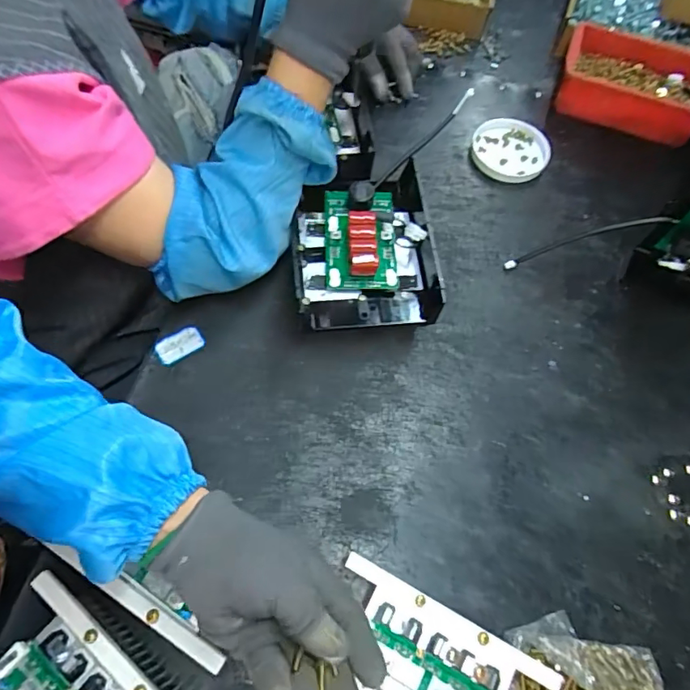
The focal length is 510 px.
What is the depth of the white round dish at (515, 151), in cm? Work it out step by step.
Opposite edges: (469, 151), (551, 151)
Physical span ≈ 10.9 cm
Span in the image = 551 − 469 = 82 px
Depth = focal length × physical span ÷ span in the image = 510 × 10.9 ÷ 82 = 67.8 cm
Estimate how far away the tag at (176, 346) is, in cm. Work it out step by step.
Opposite edges: (157, 357), (201, 333)
Physical span ≈ 5.2 cm
Span in the image = √((201 − 157)² + (357 − 333)²) = 50 px
Depth = focal length × physical span ÷ span in the image = 510 × 5.2 ÷ 50 = 53.0 cm
